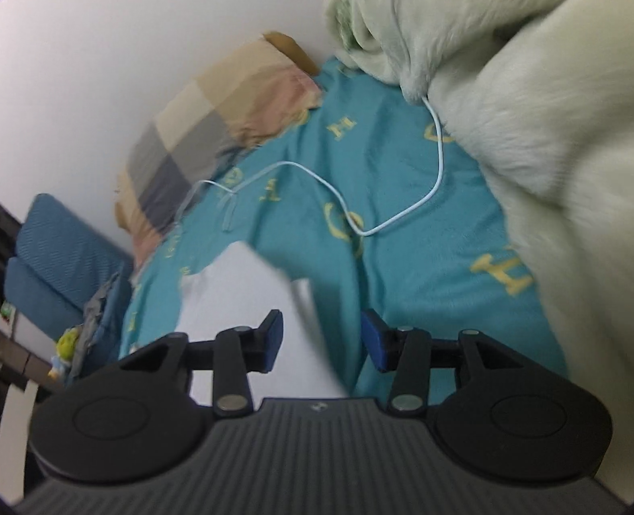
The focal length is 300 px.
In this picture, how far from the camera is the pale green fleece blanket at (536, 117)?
I'd say 68 millimeters.
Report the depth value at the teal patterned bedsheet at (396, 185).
About 276 millimeters.
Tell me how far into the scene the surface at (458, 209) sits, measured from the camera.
211 millimeters or so.
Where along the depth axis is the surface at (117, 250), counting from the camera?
The surface at (117, 250) sits about 1082 millimeters away.
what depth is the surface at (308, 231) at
It's roughly 328 millimeters from the lens.
